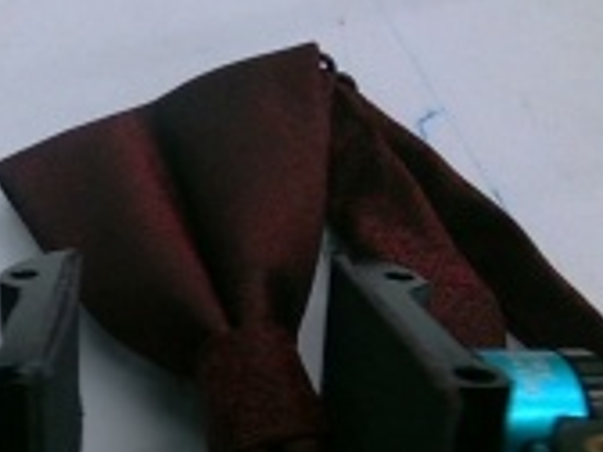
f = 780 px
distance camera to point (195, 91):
12.4 cm
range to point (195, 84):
12.6 cm
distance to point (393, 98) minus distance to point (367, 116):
2.5 cm
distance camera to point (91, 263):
10.6 cm
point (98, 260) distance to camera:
10.5 cm
